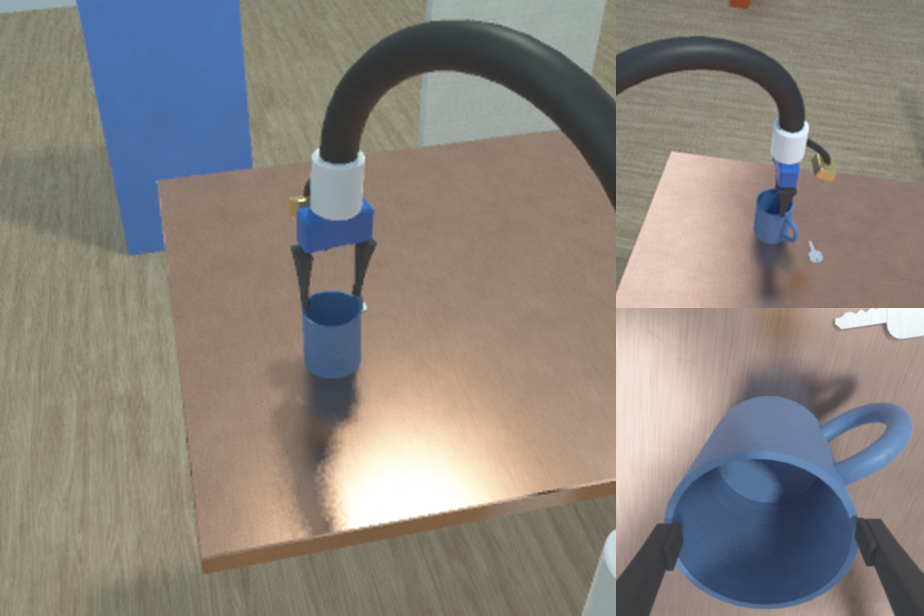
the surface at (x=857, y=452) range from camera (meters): 0.189
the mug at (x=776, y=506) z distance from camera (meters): 0.198
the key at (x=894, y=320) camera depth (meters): 0.154
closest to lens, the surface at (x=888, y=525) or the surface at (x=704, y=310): surface at (x=704, y=310)
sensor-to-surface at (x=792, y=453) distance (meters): 0.101
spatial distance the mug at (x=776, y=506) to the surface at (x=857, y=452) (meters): 0.063
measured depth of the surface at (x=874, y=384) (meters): 0.171
